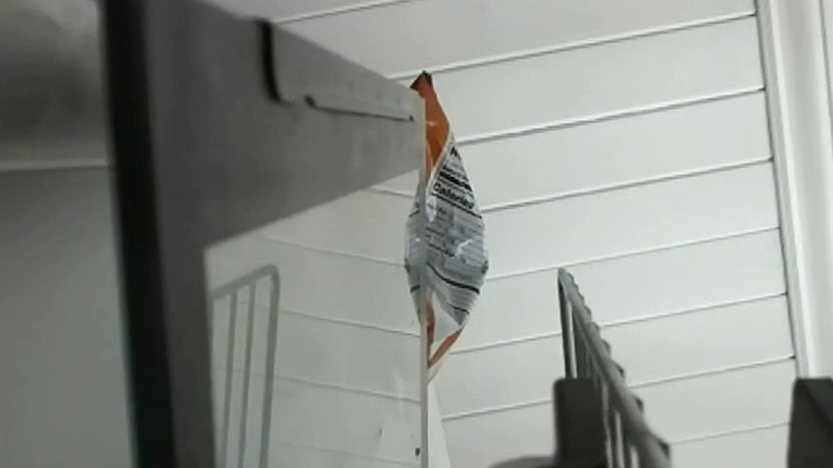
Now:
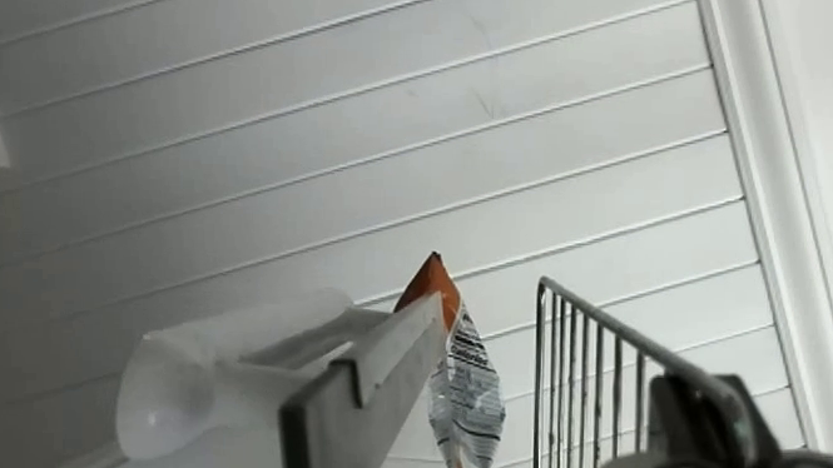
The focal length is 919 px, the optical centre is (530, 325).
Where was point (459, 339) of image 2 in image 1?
[444, 176]
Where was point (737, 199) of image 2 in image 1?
[756, 90]
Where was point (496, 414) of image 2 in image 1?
[478, 266]
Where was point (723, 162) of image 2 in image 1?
[746, 47]
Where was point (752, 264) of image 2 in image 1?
[763, 161]
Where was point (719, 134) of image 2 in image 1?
[746, 17]
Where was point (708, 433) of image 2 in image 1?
on the gripper
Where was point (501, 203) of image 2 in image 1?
[506, 68]
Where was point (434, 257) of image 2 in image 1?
[424, 77]
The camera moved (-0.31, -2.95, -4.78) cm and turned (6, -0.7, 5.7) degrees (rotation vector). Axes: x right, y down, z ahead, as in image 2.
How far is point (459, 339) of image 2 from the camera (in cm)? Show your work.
Same point in image 1: (444, 176)
Lens distortion: small
With the camera's turn undone = (444, 176) rotated by (-6, 0.7, -5.7) degrees = (447, 282)
Disparity in y = 282 - 339 = -57 px
Pixels from centre = 282 - 325 = -43 px
Depth = (focal length * move down - pixels from centre * move ahead) / disparity = (919 * (-2.95) - (-43) * (-4.78)) / (-57) = (-2711.05 - 205.54) / (-57) = -2916.59 / (-57) = 51.2 cm
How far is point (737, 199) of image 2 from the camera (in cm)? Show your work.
Same point in image 1: (756, 90)
Lens distortion: small
With the camera's turn undone = (756, 90) rotated by (-6, 0.7, -5.7) degrees = (744, 168)
Disparity in y = 168 - 199 = -31 px
Pixels from centre = 168 - 325 = -157 px
Depth = (focal length * move down - pixels from centre * move ahead) / disparity = (919 * (-2.95) - (-157) * (-4.78)) / (-31) = (-2711.05 - 750.46) / (-31) = -3461.51 / (-31) = 111.7 cm
